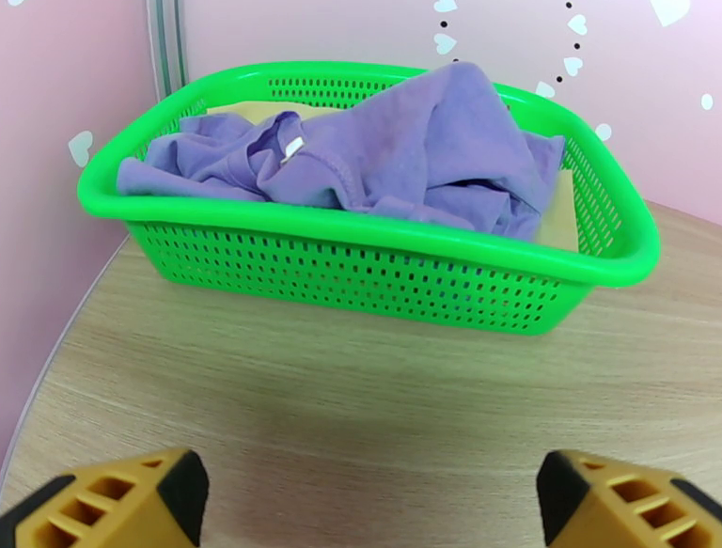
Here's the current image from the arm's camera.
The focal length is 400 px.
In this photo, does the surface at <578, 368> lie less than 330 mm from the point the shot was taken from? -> Yep.
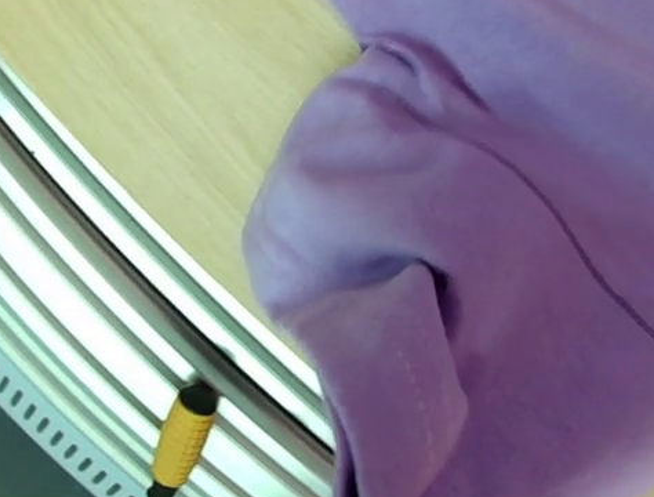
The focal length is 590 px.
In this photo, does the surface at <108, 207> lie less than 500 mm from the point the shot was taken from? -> Yep.
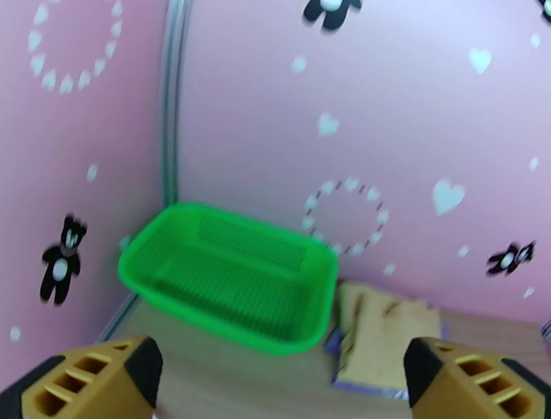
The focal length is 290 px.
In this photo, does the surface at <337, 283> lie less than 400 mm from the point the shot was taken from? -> Nope.
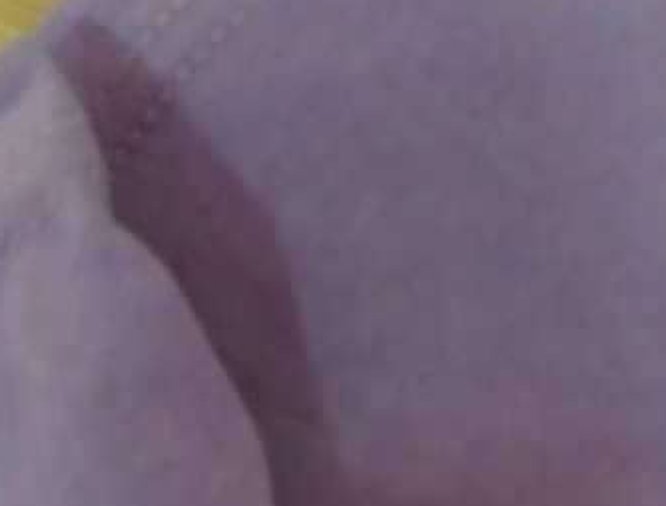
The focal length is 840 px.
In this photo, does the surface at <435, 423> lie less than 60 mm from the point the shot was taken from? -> Nope.
